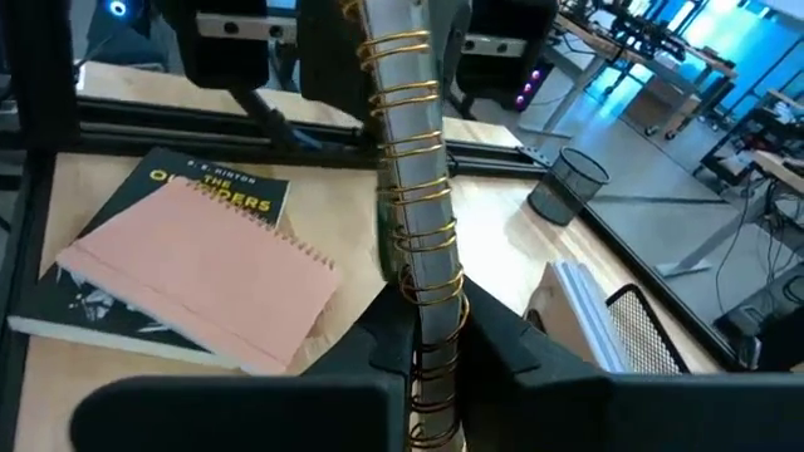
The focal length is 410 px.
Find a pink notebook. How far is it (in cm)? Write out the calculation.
Location: (233, 283)
Opposite edges: (114, 216), (311, 328)
Size in pixels = sqrt((311 - 114)**2 + (328 - 216)**2) = 227 px
True size ~ 18.0 cm
Depth = focal length * true size / size in pixels = 410 * 18.0 / 227 = 32.5 cm
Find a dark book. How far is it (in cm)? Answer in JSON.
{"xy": [68, 312], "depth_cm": 26.7}
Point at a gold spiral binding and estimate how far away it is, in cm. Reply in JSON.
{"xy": [440, 406], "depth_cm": 8.5}
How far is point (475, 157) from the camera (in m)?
0.70
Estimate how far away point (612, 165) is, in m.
3.40
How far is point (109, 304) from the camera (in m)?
0.28
